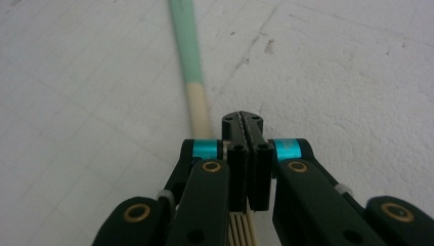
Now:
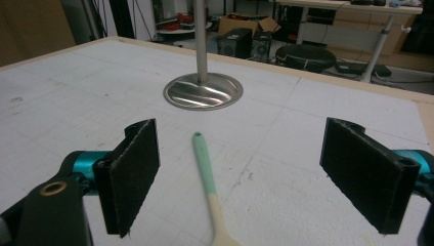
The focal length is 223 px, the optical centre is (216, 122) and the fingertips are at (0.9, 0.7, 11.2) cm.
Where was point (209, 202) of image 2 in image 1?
[190, 99]
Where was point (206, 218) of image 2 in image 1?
[183, 127]
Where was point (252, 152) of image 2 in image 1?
[276, 0]
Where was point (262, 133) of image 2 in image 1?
out of view
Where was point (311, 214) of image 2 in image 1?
[381, 117]
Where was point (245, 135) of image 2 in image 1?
out of view
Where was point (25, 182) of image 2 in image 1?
out of view
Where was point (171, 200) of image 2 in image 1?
[126, 95]
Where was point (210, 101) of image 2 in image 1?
out of view
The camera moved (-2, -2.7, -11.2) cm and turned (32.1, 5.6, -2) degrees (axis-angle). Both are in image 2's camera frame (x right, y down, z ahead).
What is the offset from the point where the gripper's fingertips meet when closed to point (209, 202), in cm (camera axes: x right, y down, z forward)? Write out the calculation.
In image 1: (190, 99)
Lens distortion: small
Corrected for the turn = (190, 99) rotated by (-32.1, -5.6, 2) degrees = (161, 231)
Disparity in x = 161 − 209 = -48 px
Pixels from centre = 161 − 216 = -55 px
Depth = (focal length × move right − pixels from centre × move ahead) / disparity = (223 × (-2) − (-55) × (-11.2)) / (-48) = (-446 − 616) / (-48) = -1062 / (-48) = 22.1 cm
Right of the camera = (x − centre x) × depth / focal length = (209 − 216) × 22.1 / 223 = -0.7 cm
Down from the camera = (y − centre y) × depth / focal length = (202 − 122) × 22.1 / 223 = 7.9 cm
Offset = (right, down, depth) − fingertips = (-0.7, 7.9, 22.1) − (0.9, 0.7, 11.2) = (-1.6, 7.2, 10.9) cm
Between the fingers? no
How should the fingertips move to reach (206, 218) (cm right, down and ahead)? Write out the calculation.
In image 1: (183, 127)
Lens distortion: small
Corrected for the turn = (183, 127) rotated by (-32.1, -5.6, 2) degrees = (148, 269)
Disparity in x = 148 − 206 = -58 px
Pixels from centre = 148 − 216 = -68 px
Depth = (focal length × move right − pixels from centre × move ahead) / disparity = (223 × (-2) − (-68) × (-11.2)) / (-58) = (-446 − 761.6) / (-58) = -1207.6 / (-58) = 20.8 cm
Right of the camera = (x − centre x) × depth / focal length = (206 − 216) × 20.8 / 223 = -0.9 cm
Down from the camera = (y − centre y) × depth / focal length = (218 − 122) × 20.8 / 223 = 9.0 cm
Offset = (right, down, depth) − fingertips = (-0.9, 9.0, 20.8) − (0.9, 0.7, 11.2) = (-1.8, 8.3, 9.6) cm
Between the fingers? no
